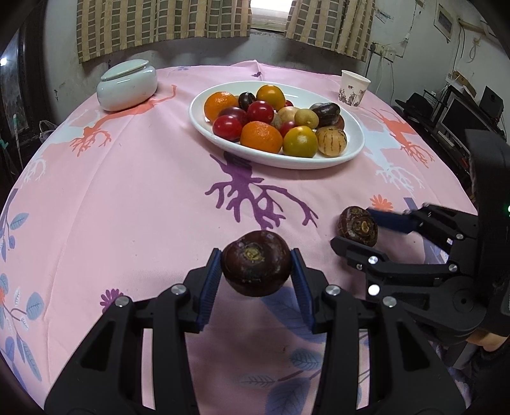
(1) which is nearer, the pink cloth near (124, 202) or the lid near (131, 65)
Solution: pink cloth
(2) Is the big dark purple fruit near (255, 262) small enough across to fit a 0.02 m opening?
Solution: No
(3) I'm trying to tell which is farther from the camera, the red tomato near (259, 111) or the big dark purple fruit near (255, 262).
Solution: red tomato
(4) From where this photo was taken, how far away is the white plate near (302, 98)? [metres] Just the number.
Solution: 0.328
